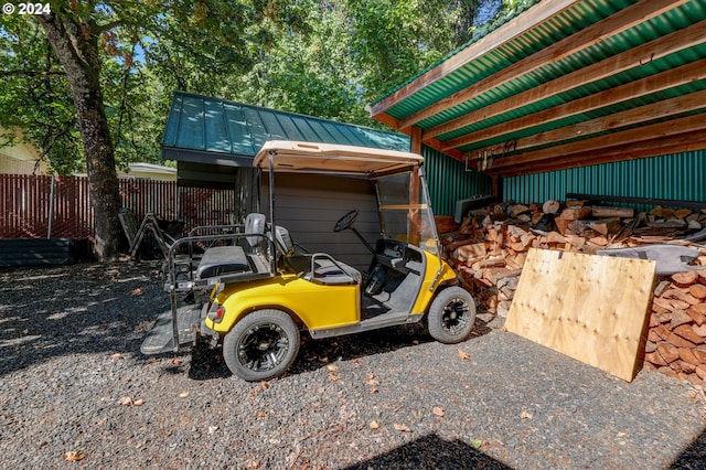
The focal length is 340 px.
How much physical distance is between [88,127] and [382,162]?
6.87 metres

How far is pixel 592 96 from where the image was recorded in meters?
3.80

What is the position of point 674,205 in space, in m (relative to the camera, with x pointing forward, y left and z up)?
(4.08, -3.84, 0.35)

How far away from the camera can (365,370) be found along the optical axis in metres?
3.00

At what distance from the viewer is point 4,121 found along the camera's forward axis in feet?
28.2

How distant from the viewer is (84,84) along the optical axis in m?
6.89

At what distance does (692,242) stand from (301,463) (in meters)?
4.14

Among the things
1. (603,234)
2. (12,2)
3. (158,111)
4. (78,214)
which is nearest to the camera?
(603,234)

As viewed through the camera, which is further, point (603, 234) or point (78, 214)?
point (78, 214)

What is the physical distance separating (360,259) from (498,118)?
3078 millimetres

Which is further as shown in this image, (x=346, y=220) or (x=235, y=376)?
(x=346, y=220)

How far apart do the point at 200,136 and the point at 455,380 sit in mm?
4615

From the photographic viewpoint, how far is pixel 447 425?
225cm

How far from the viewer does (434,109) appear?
15.1 ft

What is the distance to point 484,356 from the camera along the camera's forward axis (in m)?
3.30

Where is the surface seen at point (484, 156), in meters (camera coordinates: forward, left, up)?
(5.72, -2.21, 1.32)

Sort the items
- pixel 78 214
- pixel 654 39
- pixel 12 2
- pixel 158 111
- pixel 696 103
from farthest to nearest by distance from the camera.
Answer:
pixel 158 111, pixel 78 214, pixel 12 2, pixel 696 103, pixel 654 39

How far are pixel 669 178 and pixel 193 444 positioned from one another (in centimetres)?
589

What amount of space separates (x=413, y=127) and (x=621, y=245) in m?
3.18

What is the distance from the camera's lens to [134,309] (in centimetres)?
443

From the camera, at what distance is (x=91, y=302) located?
462 cm

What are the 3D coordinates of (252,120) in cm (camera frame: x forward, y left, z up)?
(645, 190, 215)

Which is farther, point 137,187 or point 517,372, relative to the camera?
point 137,187
